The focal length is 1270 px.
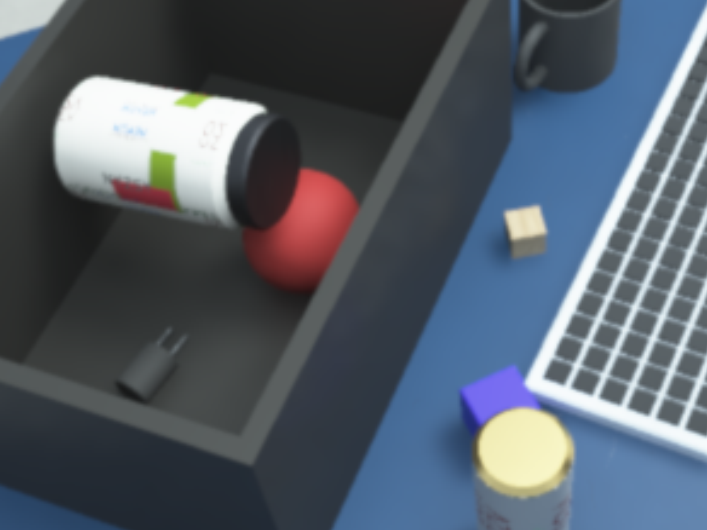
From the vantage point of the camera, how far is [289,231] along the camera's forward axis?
0.822 meters

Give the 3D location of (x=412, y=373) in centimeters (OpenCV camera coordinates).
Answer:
(3.9, 7.2, 84.0)

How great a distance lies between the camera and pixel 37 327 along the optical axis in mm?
882

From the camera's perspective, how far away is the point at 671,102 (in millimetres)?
936

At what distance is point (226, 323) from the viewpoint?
2.879ft

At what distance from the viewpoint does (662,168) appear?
0.897 metres

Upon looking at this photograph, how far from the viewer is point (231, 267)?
905 mm

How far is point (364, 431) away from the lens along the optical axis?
790 mm

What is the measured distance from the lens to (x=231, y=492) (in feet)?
2.182

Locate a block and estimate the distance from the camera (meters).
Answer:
(524, 233), 0.868 meters

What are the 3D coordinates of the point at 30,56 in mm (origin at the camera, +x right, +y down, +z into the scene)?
(-200, -129, 808)

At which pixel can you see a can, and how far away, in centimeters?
(524, 494), 63.8 centimeters

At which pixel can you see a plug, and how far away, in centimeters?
[148,369], 83.5 centimeters
